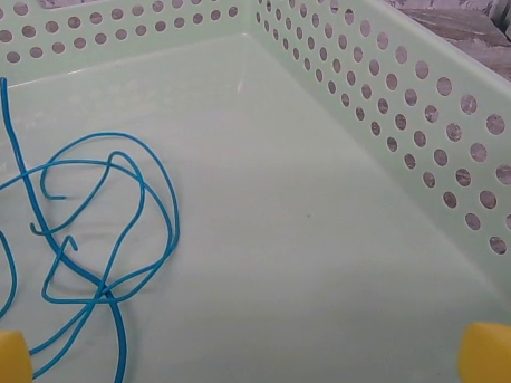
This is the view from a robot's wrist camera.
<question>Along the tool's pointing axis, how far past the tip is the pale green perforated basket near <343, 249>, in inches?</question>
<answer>Around 4.2 inches.</answer>
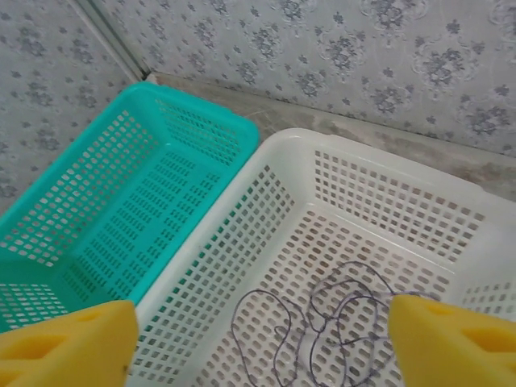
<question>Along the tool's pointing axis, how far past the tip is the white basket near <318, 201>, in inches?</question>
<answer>Around 10.9 inches.</answer>
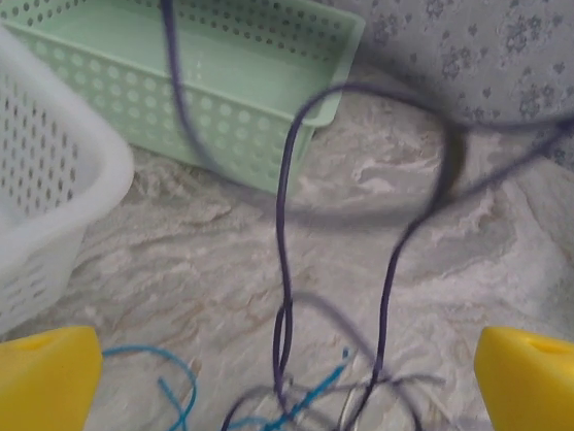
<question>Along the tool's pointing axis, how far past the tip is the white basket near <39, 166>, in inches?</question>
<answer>Around 5.5 inches.</answer>
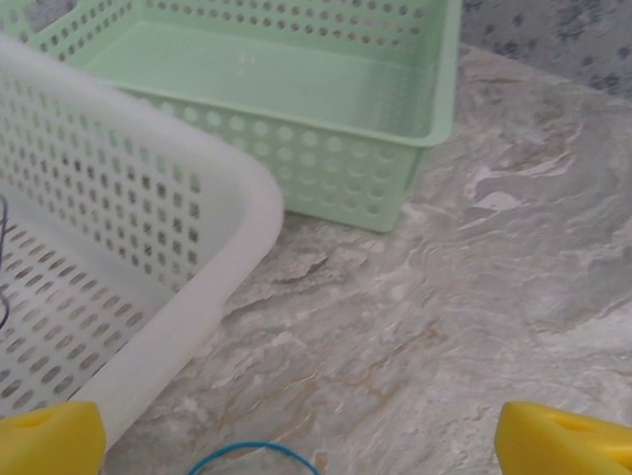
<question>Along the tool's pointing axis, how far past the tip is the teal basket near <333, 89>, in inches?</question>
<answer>Around 14.4 inches.</answer>
